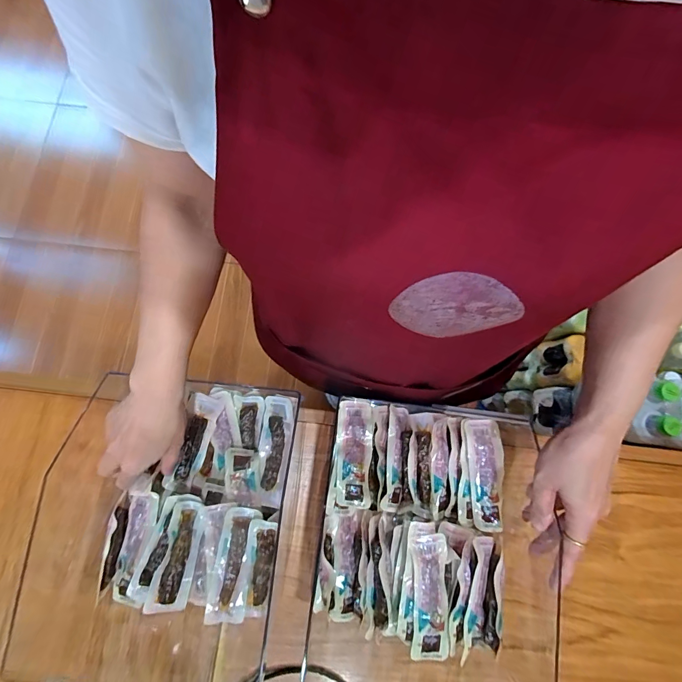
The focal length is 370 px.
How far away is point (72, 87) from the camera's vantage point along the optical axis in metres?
1.502

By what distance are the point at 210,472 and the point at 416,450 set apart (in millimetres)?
253

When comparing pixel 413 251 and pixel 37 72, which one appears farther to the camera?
pixel 37 72

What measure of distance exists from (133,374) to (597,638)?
2.066ft

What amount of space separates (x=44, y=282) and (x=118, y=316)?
0.295 meters

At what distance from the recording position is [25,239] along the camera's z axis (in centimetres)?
132.7

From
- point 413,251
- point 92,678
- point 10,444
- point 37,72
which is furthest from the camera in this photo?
point 37,72

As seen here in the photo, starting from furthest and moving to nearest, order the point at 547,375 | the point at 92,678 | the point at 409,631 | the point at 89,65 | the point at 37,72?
the point at 37,72 → the point at 547,375 → the point at 92,678 → the point at 409,631 → the point at 89,65

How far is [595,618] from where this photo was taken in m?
0.464

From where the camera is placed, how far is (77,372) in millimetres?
1211

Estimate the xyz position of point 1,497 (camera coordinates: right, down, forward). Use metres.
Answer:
(-0.432, 0.199, 0.467)

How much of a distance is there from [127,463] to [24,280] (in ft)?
4.407

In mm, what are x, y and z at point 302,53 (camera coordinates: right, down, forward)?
(-15, -111, 141)

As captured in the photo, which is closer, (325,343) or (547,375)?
(325,343)

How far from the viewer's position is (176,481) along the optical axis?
1.441 ft

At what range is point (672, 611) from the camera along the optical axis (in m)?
0.446

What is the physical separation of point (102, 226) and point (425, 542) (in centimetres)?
149.5

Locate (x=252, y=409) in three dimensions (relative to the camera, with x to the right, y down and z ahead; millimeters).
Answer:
(-107, 83, 442)

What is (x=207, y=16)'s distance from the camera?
15.4 cm

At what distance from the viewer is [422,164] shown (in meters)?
0.158

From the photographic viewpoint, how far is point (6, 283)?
129.3 centimetres

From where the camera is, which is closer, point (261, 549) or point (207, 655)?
point (261, 549)

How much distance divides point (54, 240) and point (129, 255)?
0.906 ft
